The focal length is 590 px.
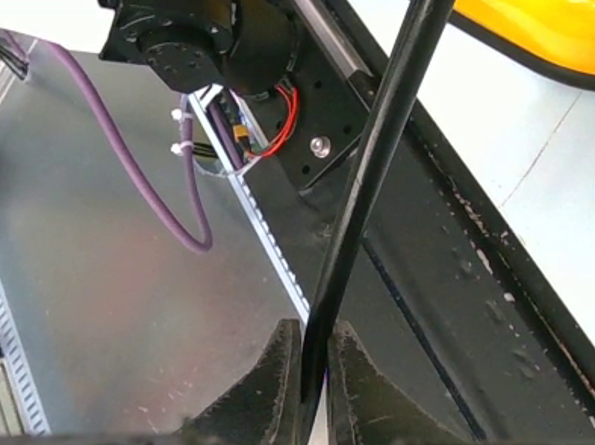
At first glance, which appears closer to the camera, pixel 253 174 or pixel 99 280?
pixel 253 174

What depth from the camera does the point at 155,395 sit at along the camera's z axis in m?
0.501

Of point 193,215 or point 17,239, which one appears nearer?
point 193,215

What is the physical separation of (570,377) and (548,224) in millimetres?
81

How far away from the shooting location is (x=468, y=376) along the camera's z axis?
1.084ft

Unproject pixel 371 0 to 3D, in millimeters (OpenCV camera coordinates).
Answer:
(49, -144, 393)

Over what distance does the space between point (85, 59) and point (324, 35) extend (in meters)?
0.295

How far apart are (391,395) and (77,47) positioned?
284mm

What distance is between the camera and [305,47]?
0.409 m

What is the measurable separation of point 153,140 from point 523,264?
334 mm

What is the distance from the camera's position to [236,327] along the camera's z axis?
1.466 feet

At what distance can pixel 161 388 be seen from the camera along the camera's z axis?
0.496 m

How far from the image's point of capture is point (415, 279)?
0.356 meters

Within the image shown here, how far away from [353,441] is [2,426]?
70.5 cm

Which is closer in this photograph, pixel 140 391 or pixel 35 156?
pixel 140 391

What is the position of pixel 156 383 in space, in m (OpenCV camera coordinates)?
(-0.120, 0.137, 0.501)

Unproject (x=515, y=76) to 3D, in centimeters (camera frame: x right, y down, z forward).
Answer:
(12.1, -8.1, 33.0)

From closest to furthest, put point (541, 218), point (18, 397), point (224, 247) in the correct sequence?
point (541, 218), point (224, 247), point (18, 397)

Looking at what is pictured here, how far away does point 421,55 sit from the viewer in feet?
0.318

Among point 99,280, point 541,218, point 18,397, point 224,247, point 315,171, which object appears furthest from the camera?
point 18,397

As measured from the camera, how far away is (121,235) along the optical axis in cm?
54.4

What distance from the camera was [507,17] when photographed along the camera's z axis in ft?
1.047

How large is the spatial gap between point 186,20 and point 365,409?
271 mm
